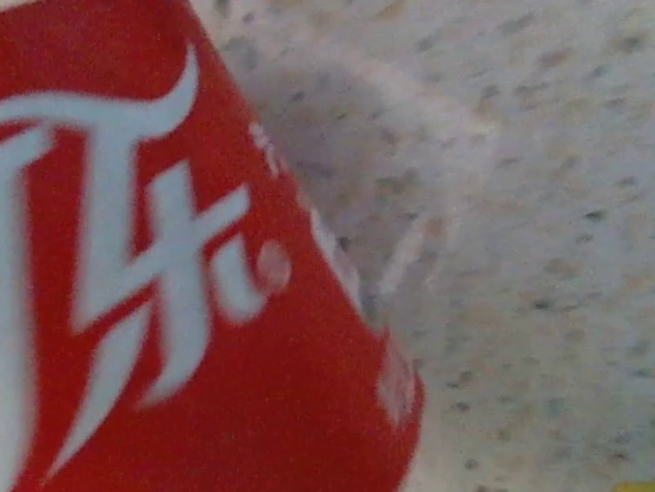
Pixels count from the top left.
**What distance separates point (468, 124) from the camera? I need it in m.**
0.095 metres

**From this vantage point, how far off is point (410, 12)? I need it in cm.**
9.2 centimetres

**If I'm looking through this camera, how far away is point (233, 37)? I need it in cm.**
9.1 centimetres

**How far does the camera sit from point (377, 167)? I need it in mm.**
95 millimetres

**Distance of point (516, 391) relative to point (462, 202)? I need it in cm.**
3.2 centimetres

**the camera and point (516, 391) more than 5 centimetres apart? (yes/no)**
yes

